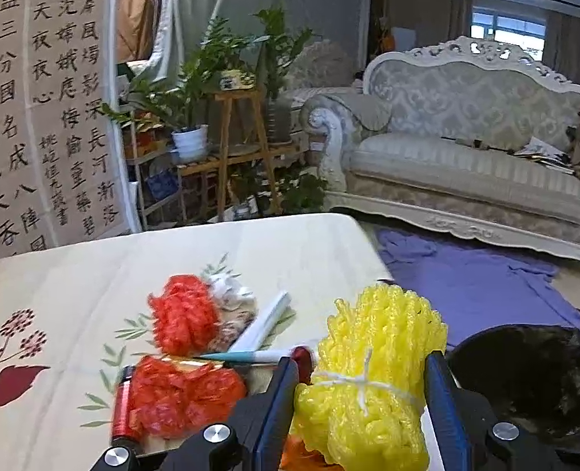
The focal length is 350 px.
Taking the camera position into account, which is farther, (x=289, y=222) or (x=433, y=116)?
(x=433, y=116)

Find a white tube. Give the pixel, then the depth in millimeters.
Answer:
(267, 321), 299 millimeters

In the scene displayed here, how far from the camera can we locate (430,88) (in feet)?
6.595

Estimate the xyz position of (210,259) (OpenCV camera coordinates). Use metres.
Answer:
(-0.098, 0.027, 0.423)

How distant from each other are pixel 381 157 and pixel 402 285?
675mm

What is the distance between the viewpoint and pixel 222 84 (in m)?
1.400

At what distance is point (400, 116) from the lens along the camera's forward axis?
2148 millimetres

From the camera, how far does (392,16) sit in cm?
487.7

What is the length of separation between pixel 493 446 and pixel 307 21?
160.53 inches

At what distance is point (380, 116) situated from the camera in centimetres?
205.3

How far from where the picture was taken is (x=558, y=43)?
3.602 metres

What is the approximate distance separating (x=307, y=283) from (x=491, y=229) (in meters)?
1.501

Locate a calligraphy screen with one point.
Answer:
[1, 95]

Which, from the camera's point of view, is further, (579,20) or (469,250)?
(579,20)

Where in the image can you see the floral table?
(41,295)

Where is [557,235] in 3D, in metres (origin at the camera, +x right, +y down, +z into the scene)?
(1.281, -0.038, 1.347)

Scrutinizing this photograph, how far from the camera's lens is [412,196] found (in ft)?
5.552

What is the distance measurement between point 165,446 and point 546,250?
1.801 meters

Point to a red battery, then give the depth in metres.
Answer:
[122,410], 0.205 metres

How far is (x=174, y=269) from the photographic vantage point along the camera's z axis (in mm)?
410
